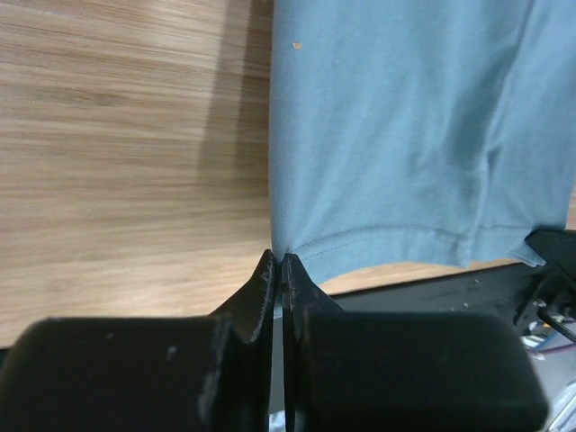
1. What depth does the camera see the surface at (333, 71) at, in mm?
155 millimeters
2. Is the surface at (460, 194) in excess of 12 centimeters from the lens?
yes
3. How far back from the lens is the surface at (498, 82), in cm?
19.3 centimeters
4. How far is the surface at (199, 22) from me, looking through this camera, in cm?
12.8 centimeters
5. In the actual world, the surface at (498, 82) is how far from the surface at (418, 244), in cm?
10.4 centimeters
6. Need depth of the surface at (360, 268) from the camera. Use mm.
233 millimeters
